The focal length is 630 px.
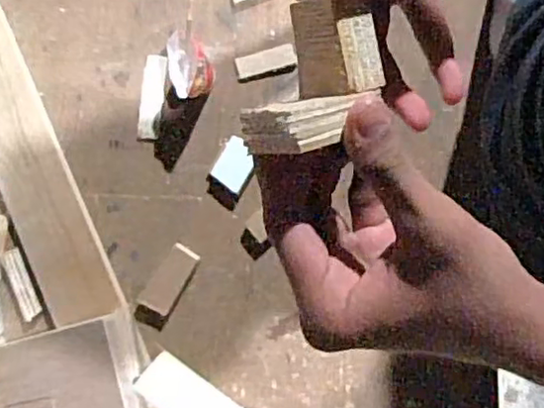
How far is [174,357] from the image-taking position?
0.662 m

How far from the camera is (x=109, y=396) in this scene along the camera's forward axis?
63.2 cm

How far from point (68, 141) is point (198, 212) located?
0.510 feet

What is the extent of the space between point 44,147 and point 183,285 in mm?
205

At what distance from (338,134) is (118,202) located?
18.39 inches

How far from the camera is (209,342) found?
26.33 inches

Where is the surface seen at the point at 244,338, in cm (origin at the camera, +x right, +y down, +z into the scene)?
(-2.7, 13.4, 67.4)

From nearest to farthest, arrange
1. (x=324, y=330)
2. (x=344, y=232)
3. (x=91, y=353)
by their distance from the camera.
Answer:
(x=324, y=330) → (x=344, y=232) → (x=91, y=353)

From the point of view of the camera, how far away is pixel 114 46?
26.77 inches

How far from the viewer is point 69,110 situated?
26.71 inches

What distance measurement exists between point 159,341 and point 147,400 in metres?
0.055

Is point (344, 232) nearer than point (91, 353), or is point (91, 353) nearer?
point (344, 232)

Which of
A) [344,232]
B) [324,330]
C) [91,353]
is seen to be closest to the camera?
[324,330]

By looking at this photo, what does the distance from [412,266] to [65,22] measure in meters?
0.558

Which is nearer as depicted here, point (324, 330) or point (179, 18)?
point (324, 330)

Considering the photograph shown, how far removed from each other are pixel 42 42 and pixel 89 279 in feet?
0.854

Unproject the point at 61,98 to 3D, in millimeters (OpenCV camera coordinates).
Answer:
(-224, -114, 681)

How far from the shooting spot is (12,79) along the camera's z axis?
679mm

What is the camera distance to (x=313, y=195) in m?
0.287

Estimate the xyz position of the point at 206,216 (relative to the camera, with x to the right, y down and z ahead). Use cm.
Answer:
(-6.8, 1.1, 67.7)

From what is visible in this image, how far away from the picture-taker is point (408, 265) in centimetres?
26.2

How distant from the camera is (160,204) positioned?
67.6 centimetres
